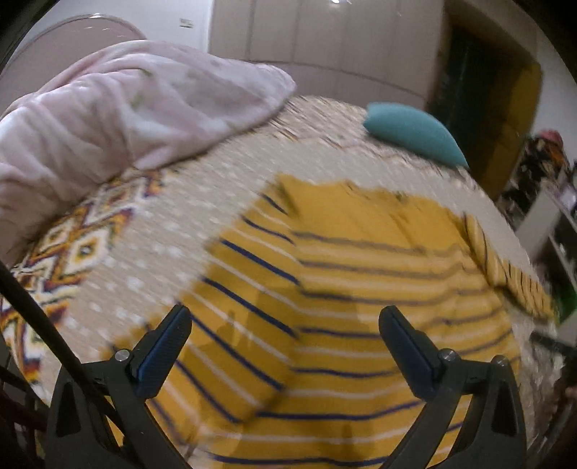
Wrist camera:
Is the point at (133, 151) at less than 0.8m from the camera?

Yes

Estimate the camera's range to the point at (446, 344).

0.175m

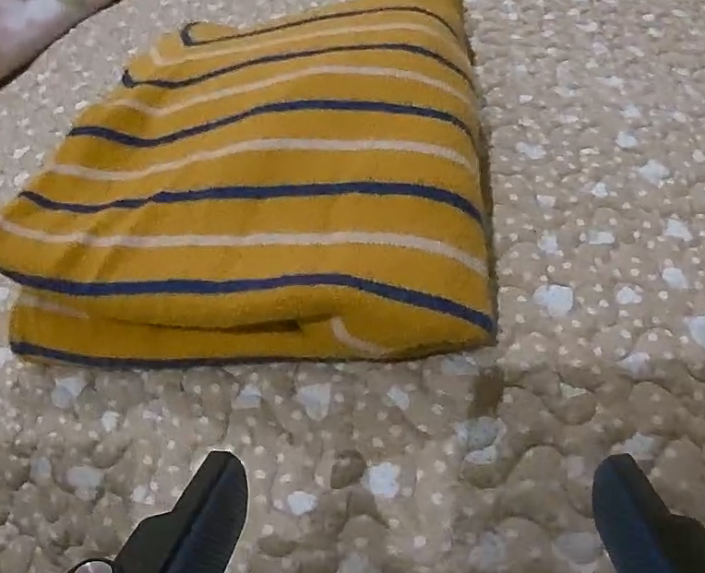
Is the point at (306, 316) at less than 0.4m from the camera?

Yes

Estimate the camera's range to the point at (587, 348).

0.186m

